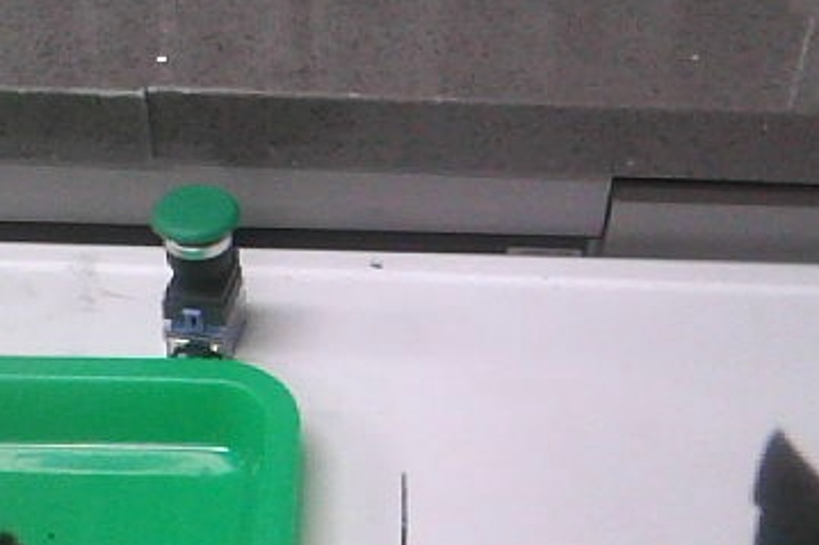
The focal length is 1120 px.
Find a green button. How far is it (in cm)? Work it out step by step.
Location: (195, 213)
Edges: (153, 215), (238, 215)
Span in pixels = 238 - 153 = 85 px
Real span ≈ 3.6 cm
Distance = focal length · real span / span in pixels = 1120 · 3.6 / 85 = 47.4 cm
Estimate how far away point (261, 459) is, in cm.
44.3
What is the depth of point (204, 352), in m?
0.508
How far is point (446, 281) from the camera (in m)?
0.566
